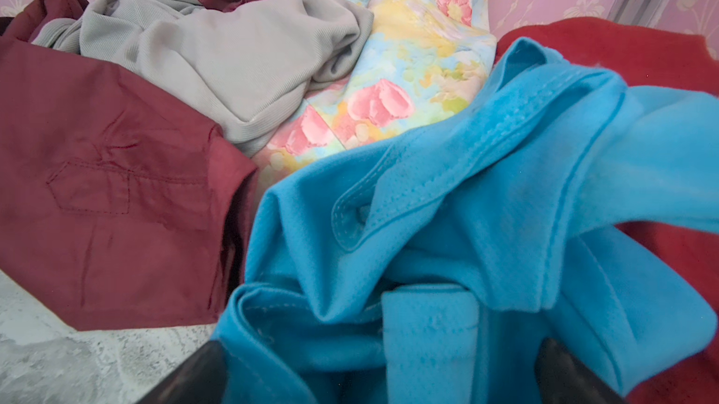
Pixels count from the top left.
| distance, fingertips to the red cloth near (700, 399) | 6.2 inches |
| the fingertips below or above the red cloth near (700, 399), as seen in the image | above |
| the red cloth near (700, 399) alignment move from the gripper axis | right by 5.7 inches, down by 2.3 inches |
